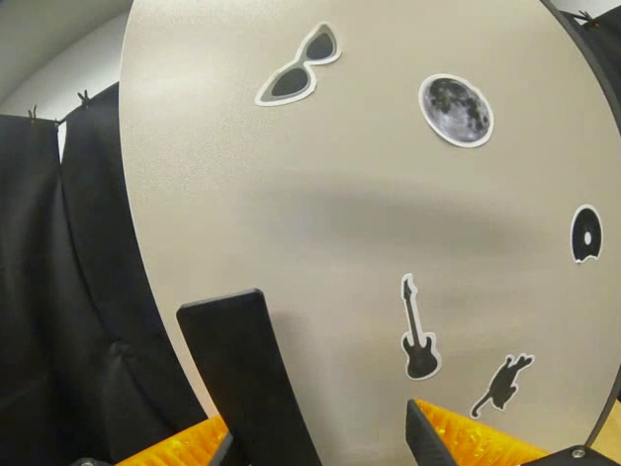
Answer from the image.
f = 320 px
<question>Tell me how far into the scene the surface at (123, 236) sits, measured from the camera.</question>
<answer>790 millimeters</answer>
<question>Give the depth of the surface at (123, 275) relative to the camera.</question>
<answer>791 millimeters</answer>
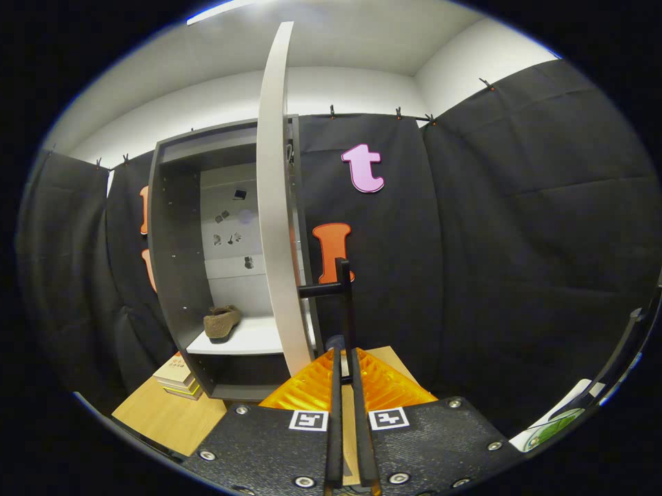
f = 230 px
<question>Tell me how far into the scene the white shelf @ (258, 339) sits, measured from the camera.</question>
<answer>498 millimeters</answer>
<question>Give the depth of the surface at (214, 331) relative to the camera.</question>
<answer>456 millimeters</answer>
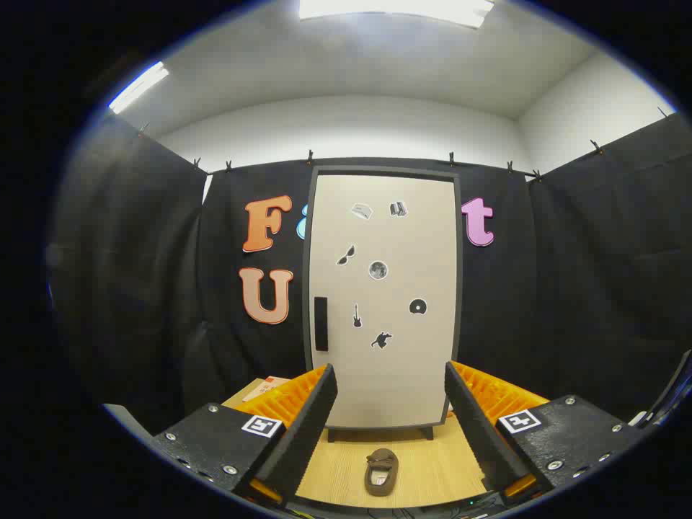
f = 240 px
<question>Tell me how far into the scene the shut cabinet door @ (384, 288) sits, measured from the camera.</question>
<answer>532 millimeters</answer>
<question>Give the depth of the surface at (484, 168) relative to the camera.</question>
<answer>1101 millimeters</answer>
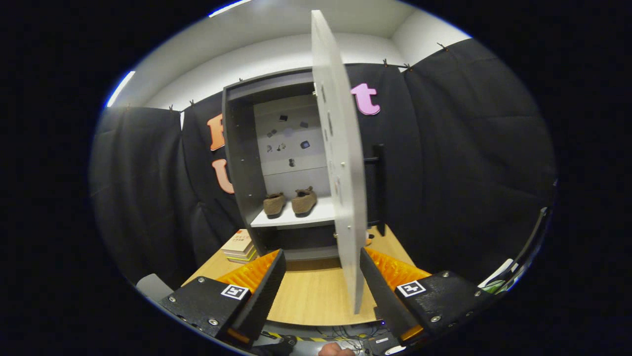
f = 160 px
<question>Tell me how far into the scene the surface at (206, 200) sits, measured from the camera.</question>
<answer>1016 millimeters</answer>
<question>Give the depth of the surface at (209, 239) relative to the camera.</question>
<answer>1010 millimeters</answer>
